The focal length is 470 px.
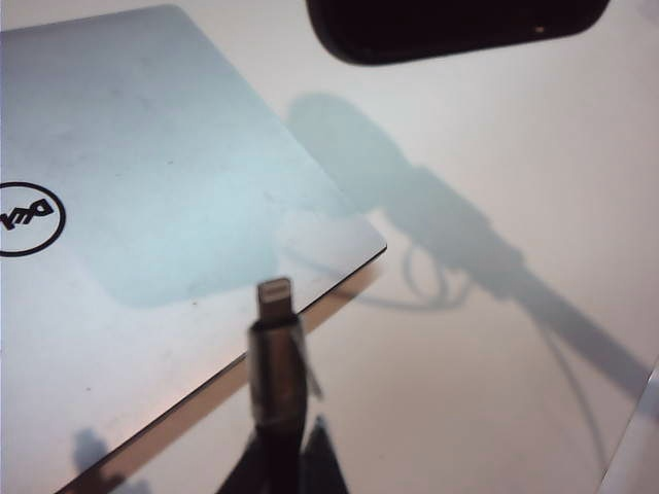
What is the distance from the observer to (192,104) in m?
0.289

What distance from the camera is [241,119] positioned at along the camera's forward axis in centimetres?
29.8

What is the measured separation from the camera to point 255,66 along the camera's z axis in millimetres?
357

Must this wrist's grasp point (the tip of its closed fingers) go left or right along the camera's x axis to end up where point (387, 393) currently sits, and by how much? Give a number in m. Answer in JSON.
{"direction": "right", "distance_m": 0.037}

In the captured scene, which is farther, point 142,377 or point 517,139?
point 517,139

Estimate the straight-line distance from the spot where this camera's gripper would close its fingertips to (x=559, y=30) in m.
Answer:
0.110

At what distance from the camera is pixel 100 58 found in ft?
0.919

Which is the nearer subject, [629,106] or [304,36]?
[304,36]

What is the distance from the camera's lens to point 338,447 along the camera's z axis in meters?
0.237

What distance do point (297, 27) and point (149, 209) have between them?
0.241 meters

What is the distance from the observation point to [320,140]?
13.52 inches

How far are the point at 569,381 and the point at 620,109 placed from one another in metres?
0.396

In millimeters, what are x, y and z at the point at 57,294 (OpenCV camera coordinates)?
(-123, 20, 205)

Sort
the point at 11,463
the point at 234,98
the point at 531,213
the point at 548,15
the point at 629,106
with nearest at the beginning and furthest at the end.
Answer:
the point at 548,15
the point at 11,463
the point at 234,98
the point at 531,213
the point at 629,106

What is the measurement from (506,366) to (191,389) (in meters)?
0.199

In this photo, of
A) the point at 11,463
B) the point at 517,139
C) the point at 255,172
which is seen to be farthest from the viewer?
the point at 517,139

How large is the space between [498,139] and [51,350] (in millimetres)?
385

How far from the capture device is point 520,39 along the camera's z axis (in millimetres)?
109

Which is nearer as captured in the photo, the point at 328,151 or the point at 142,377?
the point at 142,377

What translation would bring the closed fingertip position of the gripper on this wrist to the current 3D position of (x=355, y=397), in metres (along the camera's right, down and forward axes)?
(0.019, 0.043, 0.159)

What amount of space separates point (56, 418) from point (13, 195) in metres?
0.107

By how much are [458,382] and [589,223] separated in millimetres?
228

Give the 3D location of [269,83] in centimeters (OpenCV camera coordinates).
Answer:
(-5.2, -12.4, 35.3)

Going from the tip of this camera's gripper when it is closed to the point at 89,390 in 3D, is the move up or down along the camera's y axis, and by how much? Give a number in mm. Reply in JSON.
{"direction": "down", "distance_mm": 20}

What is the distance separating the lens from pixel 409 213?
340mm

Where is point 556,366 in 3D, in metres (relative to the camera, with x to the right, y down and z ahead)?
(0.148, 0.081, 0.320)

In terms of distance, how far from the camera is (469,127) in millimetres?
424
